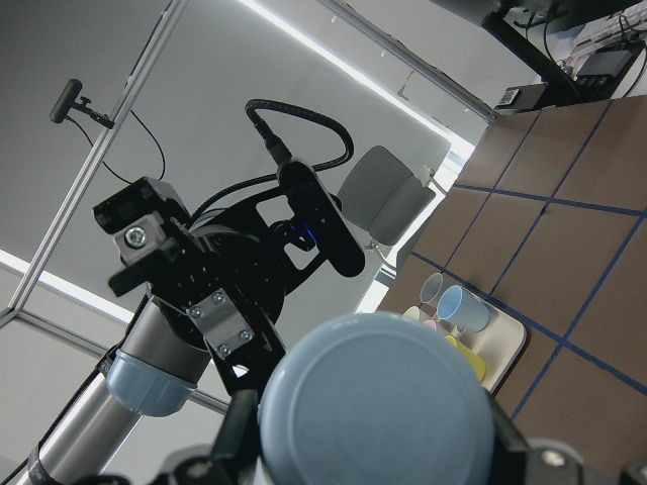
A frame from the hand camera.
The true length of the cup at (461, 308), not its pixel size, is 101 mm.
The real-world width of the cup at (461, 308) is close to 70 mm.
